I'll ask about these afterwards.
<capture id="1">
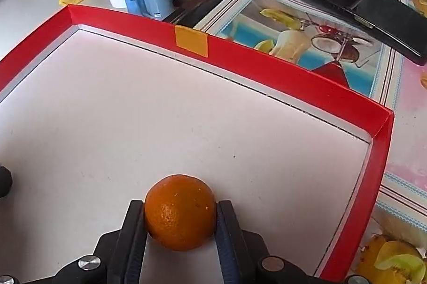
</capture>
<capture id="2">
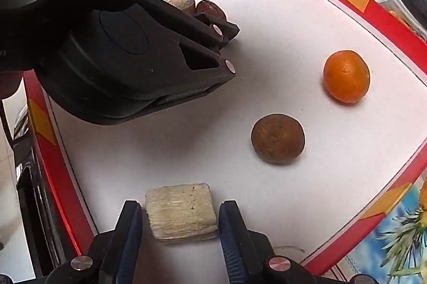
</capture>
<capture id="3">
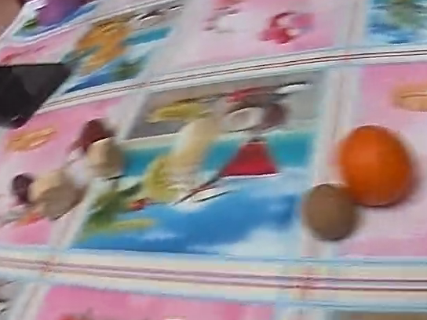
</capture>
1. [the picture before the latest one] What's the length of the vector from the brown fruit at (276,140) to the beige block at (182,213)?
5 centimeters
